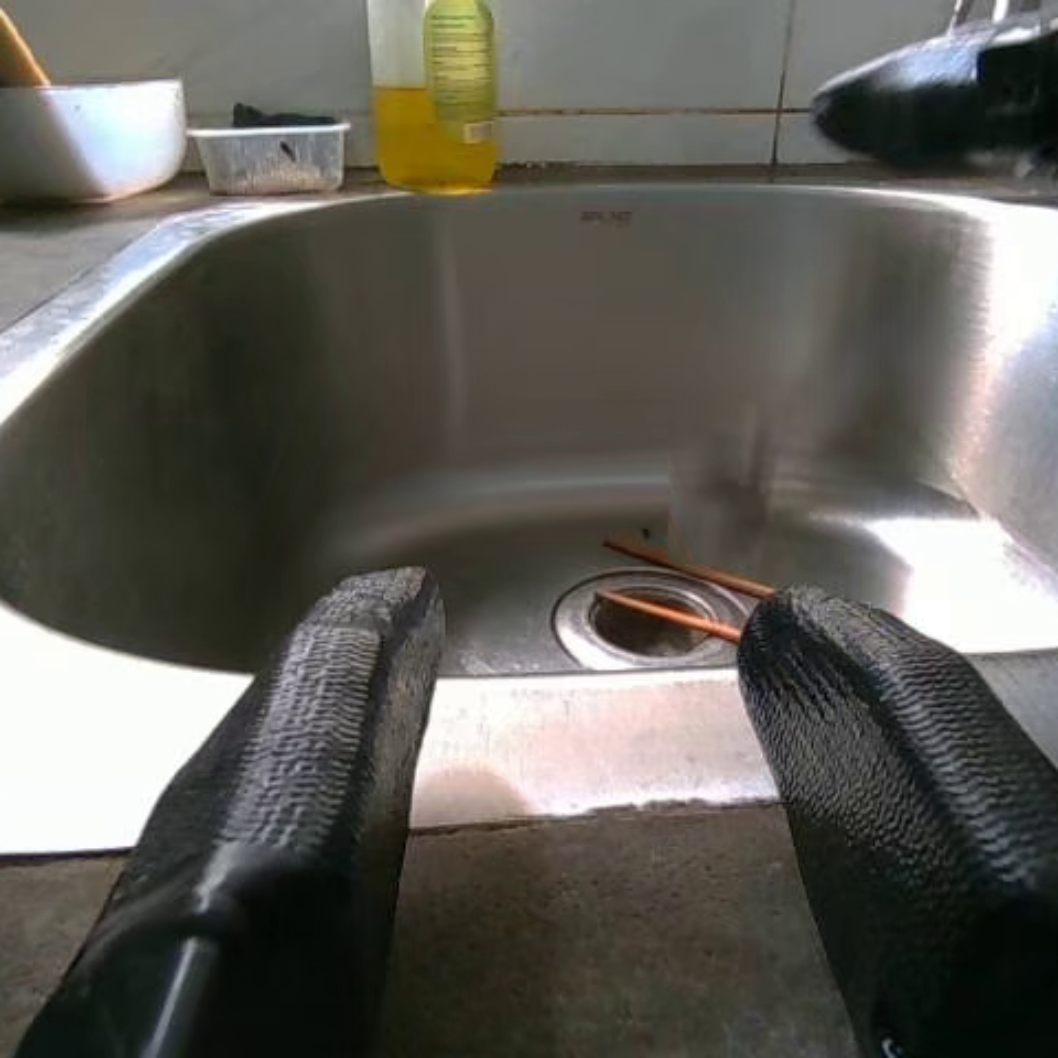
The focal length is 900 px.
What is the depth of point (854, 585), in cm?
50.9
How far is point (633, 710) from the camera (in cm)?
10.9
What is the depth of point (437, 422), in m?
0.53
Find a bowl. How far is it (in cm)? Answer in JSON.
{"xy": [58, 142], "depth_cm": 42.0}
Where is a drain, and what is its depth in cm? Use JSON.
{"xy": [607, 638], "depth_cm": 47.5}
